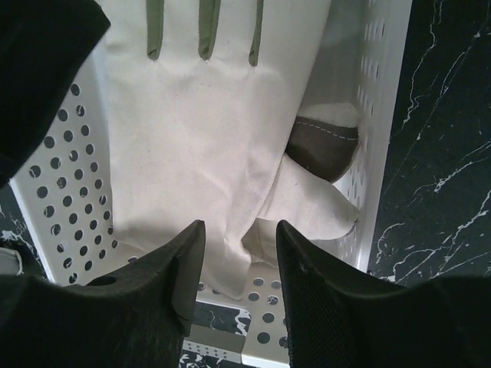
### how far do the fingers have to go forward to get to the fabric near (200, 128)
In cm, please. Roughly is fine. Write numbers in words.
eight centimetres

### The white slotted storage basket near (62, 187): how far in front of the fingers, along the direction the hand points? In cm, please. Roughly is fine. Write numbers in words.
six centimetres

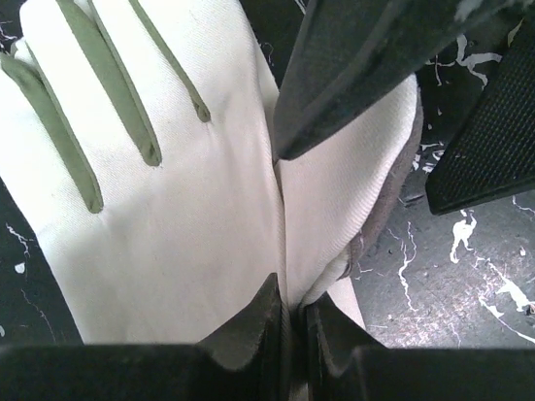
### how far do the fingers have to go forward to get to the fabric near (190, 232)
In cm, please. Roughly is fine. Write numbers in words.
four centimetres

